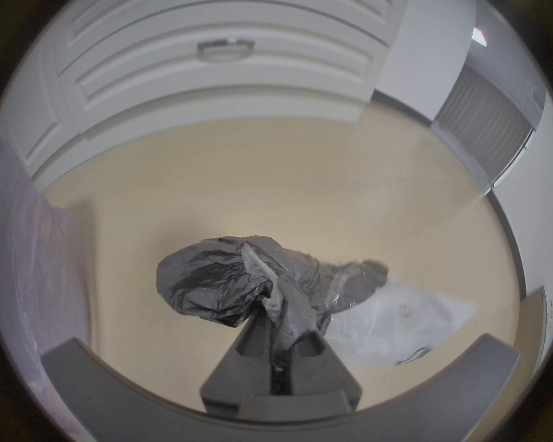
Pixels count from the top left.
The spot at pixel column 339, row 167 appears at a camera distance of 25.5 centimetres.
The spot at pixel column 304, row 136 has a depth from the camera of 29.6 centimetres.
The estimated depth of the spot at pixel column 153, row 159 from the camera is 21.9 centimetres.
The camera depth at the spot at pixel column 177, row 244 is 15.1 centimetres.
In this image, the depth of the spot at pixel column 401, row 175 is roughly 28.7 centimetres.
When the spot at pixel column 374, row 177 and the spot at pixel column 253, row 111 are compared by camera distance, the farther is the spot at pixel column 253, row 111.
distance from the spot at pixel column 401, row 175 to the spot at pixel column 304, row 136 is roughly 25.5 centimetres
